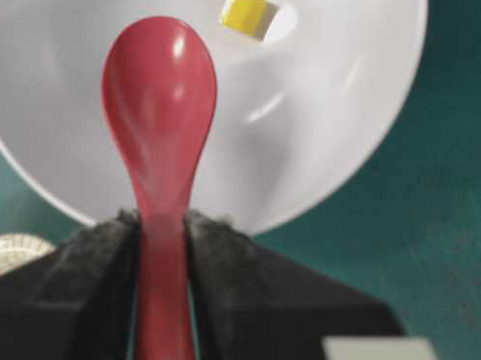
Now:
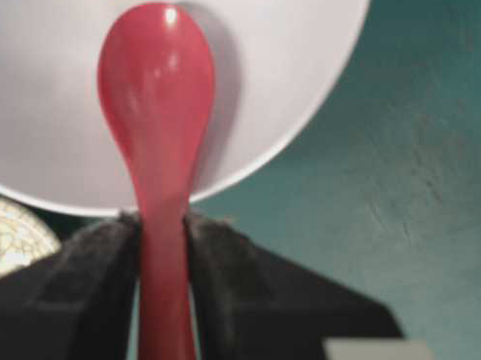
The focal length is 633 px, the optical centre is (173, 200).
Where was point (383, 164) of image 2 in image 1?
[418, 279]
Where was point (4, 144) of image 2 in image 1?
[70, 171]
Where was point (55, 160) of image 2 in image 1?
[111, 194]
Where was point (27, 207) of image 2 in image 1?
hidden
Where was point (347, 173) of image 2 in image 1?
[381, 283]
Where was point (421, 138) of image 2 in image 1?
[456, 258]
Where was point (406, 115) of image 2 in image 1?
[443, 233]
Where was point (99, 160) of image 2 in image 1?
hidden
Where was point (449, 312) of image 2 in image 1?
out of view
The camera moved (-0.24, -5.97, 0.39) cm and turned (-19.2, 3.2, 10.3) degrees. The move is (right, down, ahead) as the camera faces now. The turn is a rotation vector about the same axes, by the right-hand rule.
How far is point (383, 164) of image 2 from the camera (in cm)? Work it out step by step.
In image 1: (418, 279)
Lens distortion: small
Without the rotation = (418, 279) rotated by (19.2, -3.2, -10.3) degrees = (375, 23)
Disparity in y = 23 - 164 = -141 px
Pixels from centre = 23 - 200 = -177 px
Depth = (focal length × move down - pixels from centre × move ahead) / disparity = (633 × (-5.97) - (-177) × 0.39) / (-141) = (-3779.01 - (-69.03)) / (-141) = -3709.98 / (-141) = 26.3 cm
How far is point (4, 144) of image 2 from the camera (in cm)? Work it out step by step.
In image 1: (70, 171)
Lens distortion: small
Without the rotation = (70, 171) rotated by (19.2, -3.2, -10.3) degrees = (1, -29)
Disparity in y = -29 - 144 = -173 px
Pixels from centre = -29 - 200 = -229 px
Depth = (focal length × move down - pixels from centre × move ahead) / disparity = (633 × (-5.97) - (-229) × 0.39) / (-173) = (-3779.01 - (-89.31)) / (-173) = -3689.7 / (-173) = 21.3 cm
